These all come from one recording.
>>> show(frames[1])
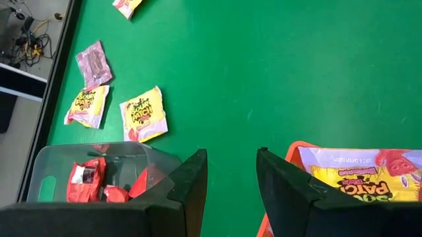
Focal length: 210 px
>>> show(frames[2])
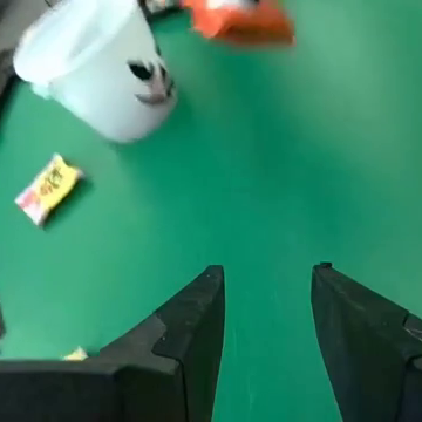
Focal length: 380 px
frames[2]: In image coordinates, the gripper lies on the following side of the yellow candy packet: right.
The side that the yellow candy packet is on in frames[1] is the left.
